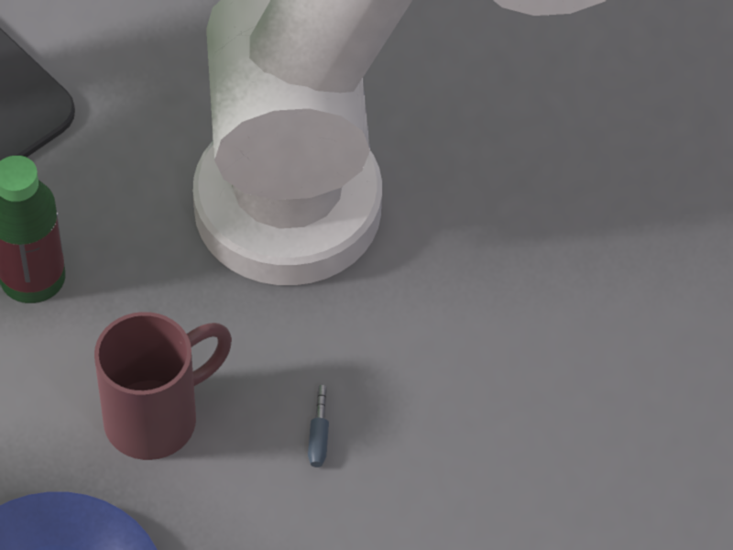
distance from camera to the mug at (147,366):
175 cm
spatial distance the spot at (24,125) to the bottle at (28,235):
17 cm
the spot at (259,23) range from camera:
168 cm
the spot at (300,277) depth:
180 cm
